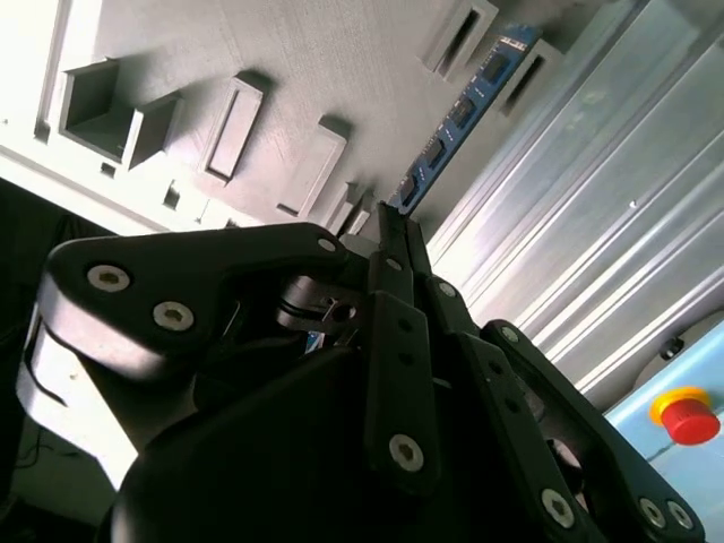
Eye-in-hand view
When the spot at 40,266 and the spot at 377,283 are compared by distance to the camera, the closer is the spot at 377,283.
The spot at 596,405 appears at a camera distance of 34.1cm.
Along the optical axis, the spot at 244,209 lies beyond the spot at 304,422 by 19.7cm.
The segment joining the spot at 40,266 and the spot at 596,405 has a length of 138.7cm.
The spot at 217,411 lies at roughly 6.7cm from the camera.
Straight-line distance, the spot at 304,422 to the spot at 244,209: 21.5cm.
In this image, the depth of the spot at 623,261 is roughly 27.9cm.
